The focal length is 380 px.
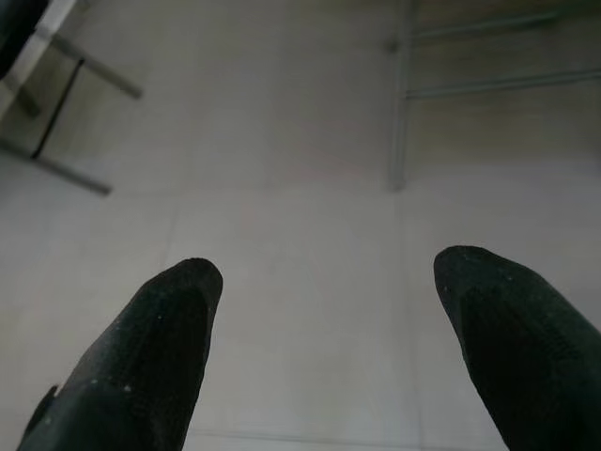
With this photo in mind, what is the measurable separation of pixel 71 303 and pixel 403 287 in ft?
2.376

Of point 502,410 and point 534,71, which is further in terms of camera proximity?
point 534,71

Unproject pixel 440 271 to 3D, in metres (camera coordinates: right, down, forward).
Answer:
(0.033, 0.011, 0.095)

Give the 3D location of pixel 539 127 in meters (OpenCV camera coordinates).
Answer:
(0.540, -0.228, 0.887)

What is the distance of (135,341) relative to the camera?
0.063m

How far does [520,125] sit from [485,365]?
0.979 meters

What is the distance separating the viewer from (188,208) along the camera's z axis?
94.1 centimetres

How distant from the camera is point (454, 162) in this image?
2.890 feet

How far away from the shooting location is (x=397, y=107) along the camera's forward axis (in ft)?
3.171

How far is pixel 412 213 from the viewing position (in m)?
0.839

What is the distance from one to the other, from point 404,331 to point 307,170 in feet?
1.431

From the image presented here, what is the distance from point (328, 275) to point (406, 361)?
0.224m

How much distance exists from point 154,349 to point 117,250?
0.944m

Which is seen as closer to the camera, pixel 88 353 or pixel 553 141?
pixel 88 353

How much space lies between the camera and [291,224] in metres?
0.872

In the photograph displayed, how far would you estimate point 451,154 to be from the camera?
892 mm

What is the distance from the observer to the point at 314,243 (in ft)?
2.762

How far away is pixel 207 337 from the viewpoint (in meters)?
0.088

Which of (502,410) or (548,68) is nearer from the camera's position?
(502,410)

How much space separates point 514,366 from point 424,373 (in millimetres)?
673

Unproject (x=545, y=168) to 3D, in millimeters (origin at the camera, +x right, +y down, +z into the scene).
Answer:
(528, -127, 848)
